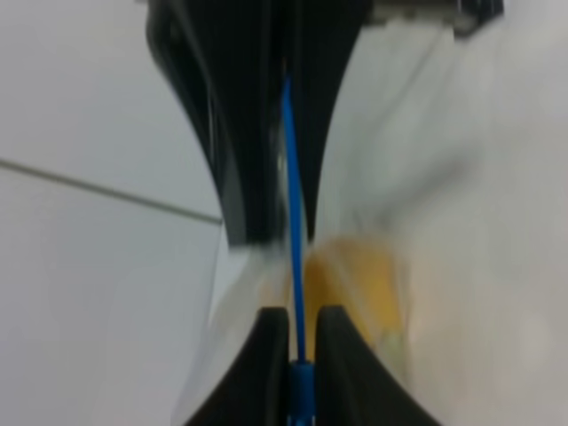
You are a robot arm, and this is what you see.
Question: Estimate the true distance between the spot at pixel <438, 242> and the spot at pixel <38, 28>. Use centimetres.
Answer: Just about 42.8 cm.

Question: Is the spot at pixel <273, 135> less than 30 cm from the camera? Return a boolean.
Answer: True

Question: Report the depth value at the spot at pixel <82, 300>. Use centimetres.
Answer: It's 48.1 cm away.

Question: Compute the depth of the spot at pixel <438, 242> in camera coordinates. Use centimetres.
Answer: Roughly 29.6 cm from the viewpoint.

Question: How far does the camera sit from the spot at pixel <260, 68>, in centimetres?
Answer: 13.9 cm, roughly.

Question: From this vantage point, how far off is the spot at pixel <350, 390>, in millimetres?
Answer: Maybe 86 mm.

